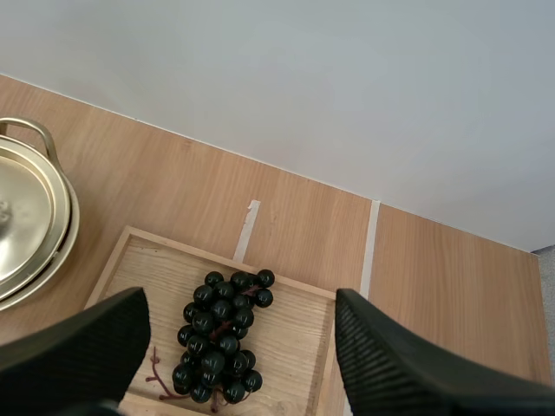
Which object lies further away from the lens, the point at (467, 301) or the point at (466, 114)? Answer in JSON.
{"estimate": "point at (467, 301)"}

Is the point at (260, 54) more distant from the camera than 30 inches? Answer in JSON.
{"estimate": false}

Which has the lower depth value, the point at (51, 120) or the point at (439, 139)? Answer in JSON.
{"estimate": "point at (439, 139)"}

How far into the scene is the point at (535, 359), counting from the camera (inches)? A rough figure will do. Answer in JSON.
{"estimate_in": 17}

